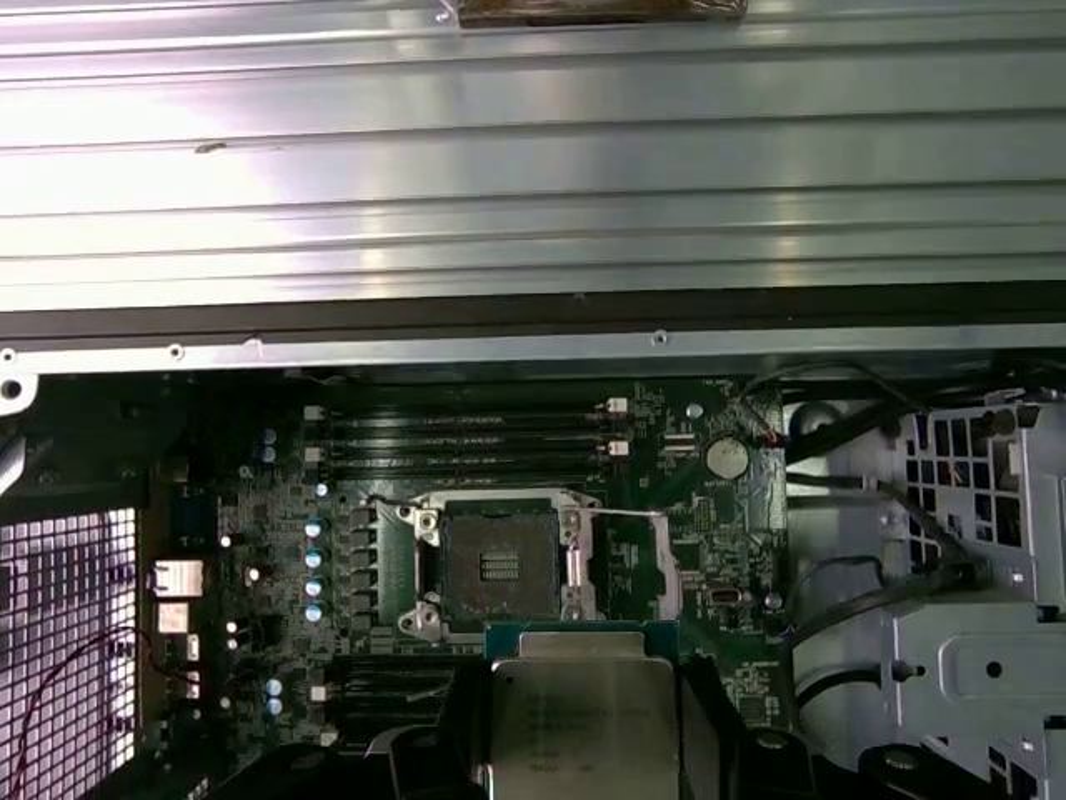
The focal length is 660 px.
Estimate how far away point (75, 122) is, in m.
0.38
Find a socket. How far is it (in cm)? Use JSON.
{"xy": [495, 562], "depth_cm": 32.7}
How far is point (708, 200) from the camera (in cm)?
36.3
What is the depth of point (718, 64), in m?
0.36
